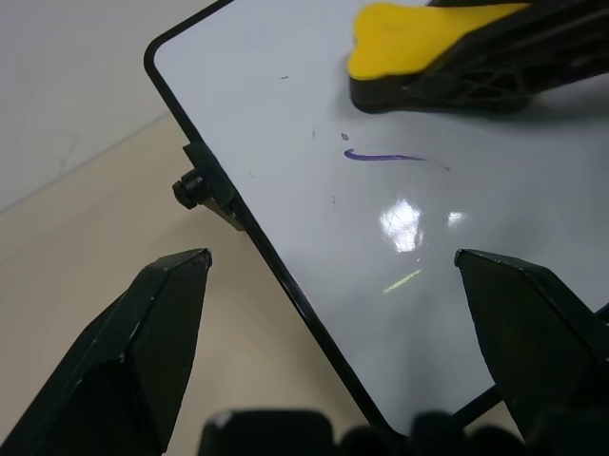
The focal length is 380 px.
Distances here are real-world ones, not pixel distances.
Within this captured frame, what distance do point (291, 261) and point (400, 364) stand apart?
5.1cm

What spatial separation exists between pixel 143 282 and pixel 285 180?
0.267 ft

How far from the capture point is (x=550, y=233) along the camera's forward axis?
13.0 centimetres

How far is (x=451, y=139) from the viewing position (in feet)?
0.479

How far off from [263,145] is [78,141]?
0.291m

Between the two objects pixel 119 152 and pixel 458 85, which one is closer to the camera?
pixel 458 85

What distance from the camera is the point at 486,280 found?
9.2cm

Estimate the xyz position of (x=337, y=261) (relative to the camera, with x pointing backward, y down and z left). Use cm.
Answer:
(-13.5, 1.2, -1.2)

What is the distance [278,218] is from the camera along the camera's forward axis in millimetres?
142

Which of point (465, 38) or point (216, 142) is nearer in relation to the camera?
point (465, 38)

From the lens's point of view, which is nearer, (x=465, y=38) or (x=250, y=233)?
(x=465, y=38)

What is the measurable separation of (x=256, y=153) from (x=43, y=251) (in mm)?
267

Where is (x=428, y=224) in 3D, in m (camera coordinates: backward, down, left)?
(-0.137, -0.002, -0.045)

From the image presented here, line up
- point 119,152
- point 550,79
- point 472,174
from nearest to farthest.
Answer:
point 550,79 → point 472,174 → point 119,152

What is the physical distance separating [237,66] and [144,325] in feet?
0.442

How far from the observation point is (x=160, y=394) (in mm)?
69

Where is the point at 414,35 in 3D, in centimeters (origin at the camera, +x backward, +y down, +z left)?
(-13.5, -7.0, -4.0)

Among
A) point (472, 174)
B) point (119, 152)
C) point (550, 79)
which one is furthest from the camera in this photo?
point (119, 152)

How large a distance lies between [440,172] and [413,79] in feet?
0.117

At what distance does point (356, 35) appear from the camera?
5.55 inches

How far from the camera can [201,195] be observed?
147mm

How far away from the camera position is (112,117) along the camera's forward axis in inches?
14.04

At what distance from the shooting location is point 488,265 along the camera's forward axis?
0.091m
